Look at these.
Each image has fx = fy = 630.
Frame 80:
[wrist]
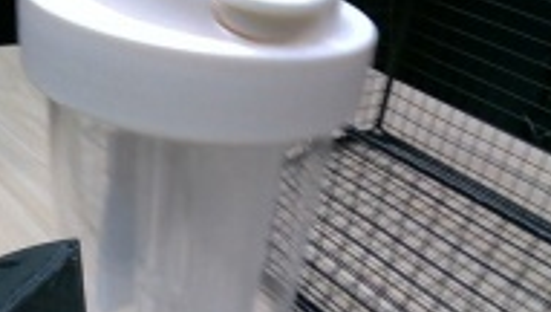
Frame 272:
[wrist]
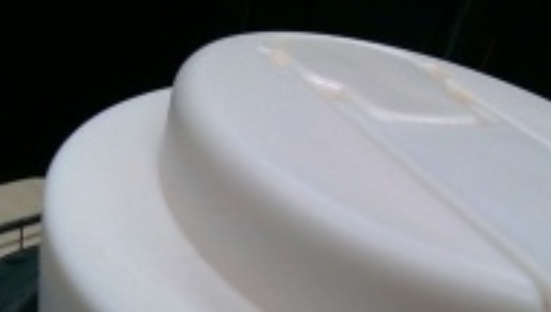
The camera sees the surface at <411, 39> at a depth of 1.463 m.
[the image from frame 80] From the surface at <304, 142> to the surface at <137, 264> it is 0.050 m.
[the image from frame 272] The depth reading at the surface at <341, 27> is 1.549 m.
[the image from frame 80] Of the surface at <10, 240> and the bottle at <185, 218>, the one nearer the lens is the bottle at <185, 218>.
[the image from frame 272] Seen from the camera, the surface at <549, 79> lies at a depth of 1.429 m.
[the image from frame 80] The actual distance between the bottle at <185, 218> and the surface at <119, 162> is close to 0.019 m.
